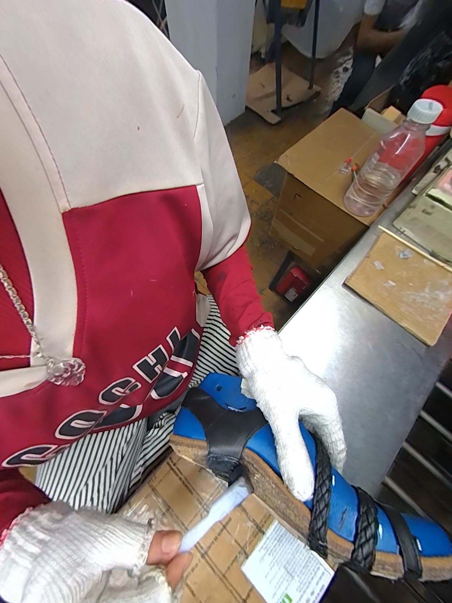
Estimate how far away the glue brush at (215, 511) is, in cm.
18.5
